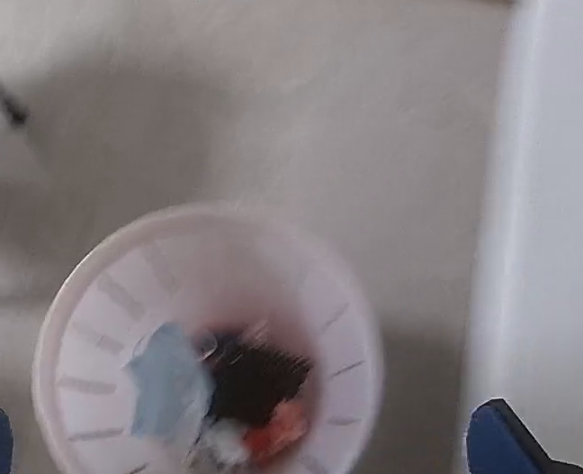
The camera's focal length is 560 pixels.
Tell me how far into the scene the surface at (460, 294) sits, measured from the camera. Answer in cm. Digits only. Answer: 97.0
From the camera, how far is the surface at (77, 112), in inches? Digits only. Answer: 43.5
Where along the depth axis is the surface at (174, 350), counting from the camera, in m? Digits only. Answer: 0.522
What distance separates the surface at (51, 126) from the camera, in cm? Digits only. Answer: 109.3
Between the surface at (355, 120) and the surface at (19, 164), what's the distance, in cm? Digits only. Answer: 70.4
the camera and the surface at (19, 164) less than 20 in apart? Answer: No.
